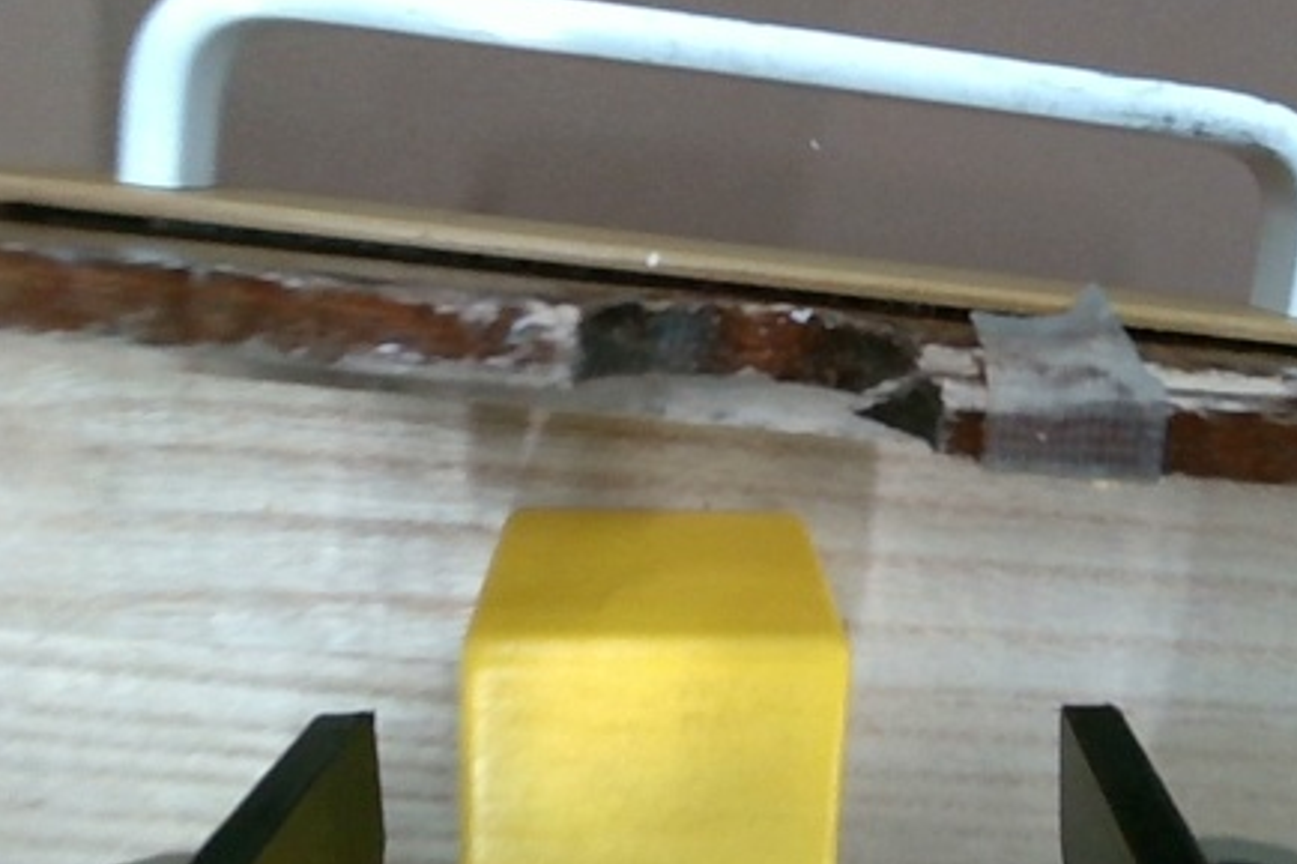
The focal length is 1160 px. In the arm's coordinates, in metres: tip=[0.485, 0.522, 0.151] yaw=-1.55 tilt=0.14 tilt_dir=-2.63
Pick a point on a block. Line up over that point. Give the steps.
Block: pixel (652, 778)
Where the gripper would land: (720, 730)
Gap right in the image ≈ -0.009 m
Gap up in the image ≈ 0.010 m (measured in the arm's xy plane; from this camera angle, the point appears below the landing spot)
Image right, in the arm's axes = (cos(yaw), sin(yaw)) = (cos(-1.55), sin(-1.55)) = (0.021, -1.000)
Image up, in the arm's axes = (-sin(yaw), cos(yaw)) = (1.000, 0.021)
Move = gap right × image right + gap up × image up = -0.009 × (0.021, -1.000) + 0.010 × (1.000, 0.021) = (0.010, 0.009) m
New position = tip + move = (0.485, 0.522) + (0.010, 0.009) = (0.495, 0.531) m
Length of the move = √(0.010² + 0.009²) = 0.013 m
Already lined up (within 0.02 m)? 0.013 < 0.02, so yes
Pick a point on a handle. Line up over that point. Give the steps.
Handle: pixel (730, 52)
Where the gripper would land: (720, 730)
Gap right in the image ≈ 0.003 m
Gap up in the image ≈ 0.094 m
Image right, in the arm's axes = (cos(yaw), sin(yaw)) = (cos(-1.55), sin(-1.55)) = (0.021, -1.000)
Image up, in the arm's axes = (-sin(yaw), cos(yaw)) = (1.000, 0.021)
Move = gap right × image right + gap up × image up = 0.003 × (0.021, -1.000) + 0.094 × (1.000, 0.021) = (0.094, -0.001) m
New position = tip + move = (0.485, 0.522) + (0.094, -0.001) = (0.579, 0.521) m
Length of the move = √(0.094² + (-0.001)²) = 0.094 m
Already lined up (within 0.02 m)? 0.094 ≥ 0.02, so no
